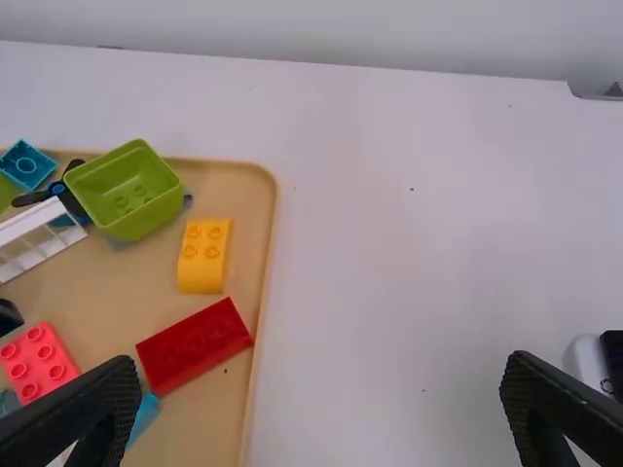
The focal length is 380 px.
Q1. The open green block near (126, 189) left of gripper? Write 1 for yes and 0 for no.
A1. 1

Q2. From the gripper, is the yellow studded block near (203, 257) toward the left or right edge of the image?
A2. left

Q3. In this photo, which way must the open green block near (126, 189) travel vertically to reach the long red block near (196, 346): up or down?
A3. down

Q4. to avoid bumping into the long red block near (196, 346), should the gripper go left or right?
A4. right

